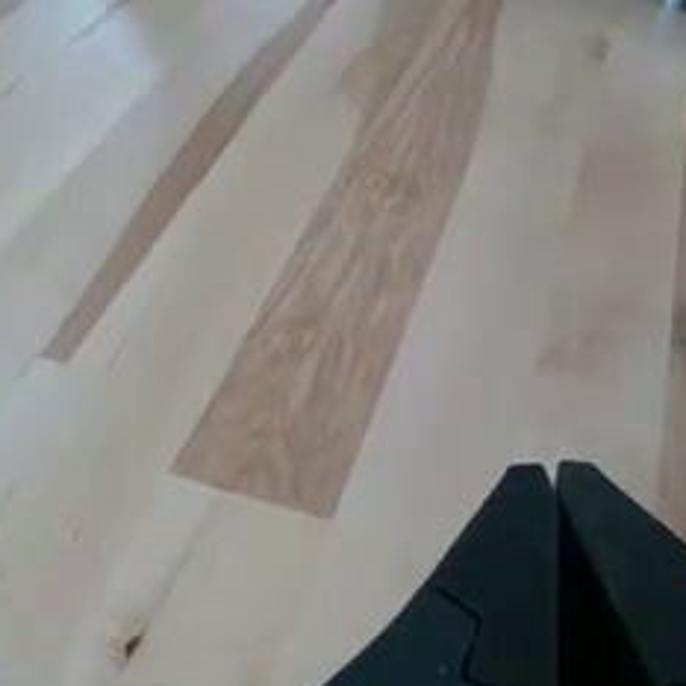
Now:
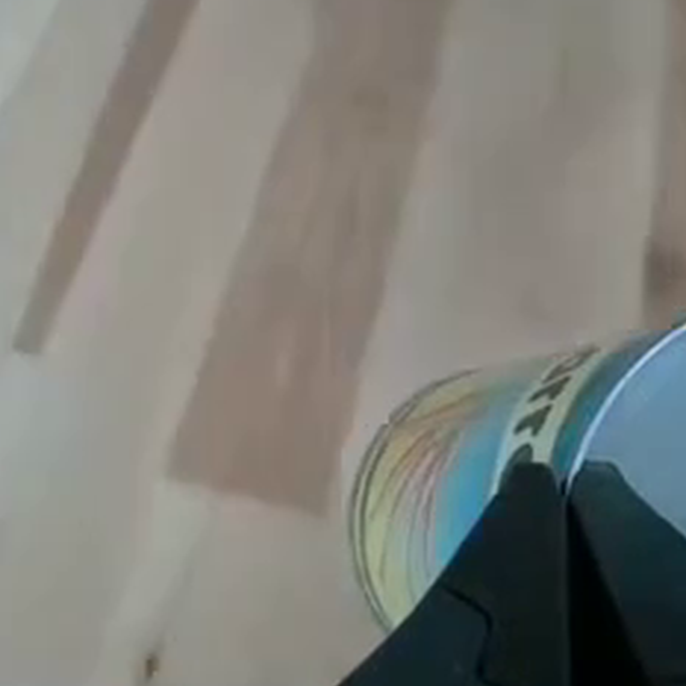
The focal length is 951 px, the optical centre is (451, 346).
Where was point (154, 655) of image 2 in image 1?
[139, 634]
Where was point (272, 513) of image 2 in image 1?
[275, 511]
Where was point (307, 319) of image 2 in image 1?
[328, 349]
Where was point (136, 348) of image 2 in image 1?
[158, 363]
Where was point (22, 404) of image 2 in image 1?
[40, 401]
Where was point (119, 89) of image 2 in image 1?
[172, 170]
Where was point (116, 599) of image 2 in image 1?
[103, 576]
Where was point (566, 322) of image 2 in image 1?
[590, 367]
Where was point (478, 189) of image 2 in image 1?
[503, 257]
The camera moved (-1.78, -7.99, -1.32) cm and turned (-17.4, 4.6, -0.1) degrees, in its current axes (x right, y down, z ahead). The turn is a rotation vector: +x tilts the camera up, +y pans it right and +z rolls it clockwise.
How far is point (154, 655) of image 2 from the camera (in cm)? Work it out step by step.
In image 1: (139, 634)
Lens distortion: small
Without the rotation = (139, 634) rotated by (17.4, -4.6, 0.1) degrees = (67, 340)
Parallax in y = 340 − 655 = -315 px
Pixels from centre = 340 − 346 = -6 px
Depth = (focal length × move down − pixels from centre × move ahead) ÷ parallax = (951 × (-7.99) − (-6) × (-1.32)) ÷ (-315) = (-7598.49 − 7.92) ÷ (-315) = -7606.41 ÷ (-315) = 24.1 cm
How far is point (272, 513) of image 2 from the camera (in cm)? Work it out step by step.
In image 1: (275, 511)
Lens distortion: small
Without the rotation = (275, 511) rotated by (17.4, -4.6, 0.1) degrees = (195, 220)
Parallax in y = 220 − 513 = -293 px
Pixels from centre = 220 − 346 = -126 px
Depth = (focal length × move down − pixels from centre × move ahead) ÷ parallax = (951 × (-7.99) − (-126) × (-1.32)) ÷ (-293) = (-7598.49 − 166.32) ÷ (-293) = -7764.81 ÷ (-293) = 26.5 cm
